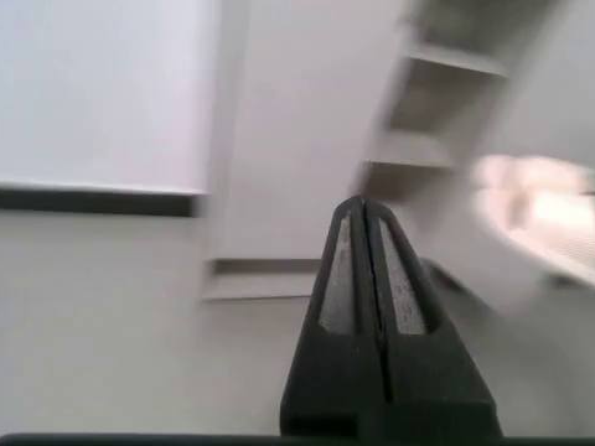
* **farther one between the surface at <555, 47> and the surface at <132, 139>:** surface at <132, 139>
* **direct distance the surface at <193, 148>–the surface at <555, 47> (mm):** 772
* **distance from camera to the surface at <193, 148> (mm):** 984
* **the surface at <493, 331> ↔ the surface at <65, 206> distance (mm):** 1108
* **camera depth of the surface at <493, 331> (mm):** 1007
